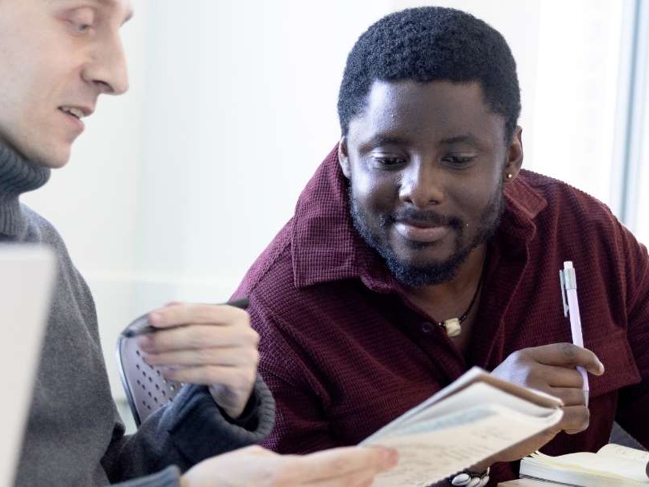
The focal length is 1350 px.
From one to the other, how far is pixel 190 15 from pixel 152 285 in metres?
0.52

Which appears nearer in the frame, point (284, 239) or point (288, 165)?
point (284, 239)

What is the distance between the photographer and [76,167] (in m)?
2.30

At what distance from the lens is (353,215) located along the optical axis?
154cm

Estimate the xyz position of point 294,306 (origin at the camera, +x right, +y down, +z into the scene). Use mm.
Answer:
(-33, 69, 1491)

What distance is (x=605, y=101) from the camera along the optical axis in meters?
3.79

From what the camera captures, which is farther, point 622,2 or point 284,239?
point 622,2

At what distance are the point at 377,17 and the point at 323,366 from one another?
1085 millimetres

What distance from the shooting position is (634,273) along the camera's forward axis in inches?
68.9

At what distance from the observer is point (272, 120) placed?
2522 mm

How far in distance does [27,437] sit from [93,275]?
53.0 inches

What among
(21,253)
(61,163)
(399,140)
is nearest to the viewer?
(21,253)

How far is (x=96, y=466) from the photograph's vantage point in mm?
1202

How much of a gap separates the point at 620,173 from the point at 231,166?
170 cm

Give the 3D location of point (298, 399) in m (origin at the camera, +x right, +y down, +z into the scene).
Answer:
(-0.03, 0.17, 1.46)

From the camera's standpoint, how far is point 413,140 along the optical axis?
144cm

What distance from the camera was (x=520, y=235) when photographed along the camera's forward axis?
63.5 inches

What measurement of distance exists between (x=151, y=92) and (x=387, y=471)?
161 cm

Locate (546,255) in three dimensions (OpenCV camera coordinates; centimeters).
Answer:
(27, 1, 166)

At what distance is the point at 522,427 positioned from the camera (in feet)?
3.33

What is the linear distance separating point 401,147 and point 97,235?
1.07 m

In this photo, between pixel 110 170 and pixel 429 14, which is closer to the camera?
pixel 429 14

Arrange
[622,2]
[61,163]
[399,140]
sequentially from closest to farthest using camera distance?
[61,163], [399,140], [622,2]
